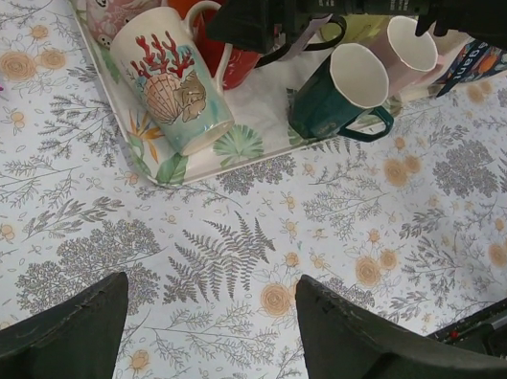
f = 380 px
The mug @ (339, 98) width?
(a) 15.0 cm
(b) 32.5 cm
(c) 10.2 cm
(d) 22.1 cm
(c) 10.2 cm
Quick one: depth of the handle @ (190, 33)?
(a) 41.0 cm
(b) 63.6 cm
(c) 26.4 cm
(a) 41.0 cm
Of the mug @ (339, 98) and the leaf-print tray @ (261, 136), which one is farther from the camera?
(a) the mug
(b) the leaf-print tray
(b) the leaf-print tray
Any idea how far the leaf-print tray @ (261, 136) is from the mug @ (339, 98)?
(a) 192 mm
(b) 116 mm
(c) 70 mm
(b) 116 mm
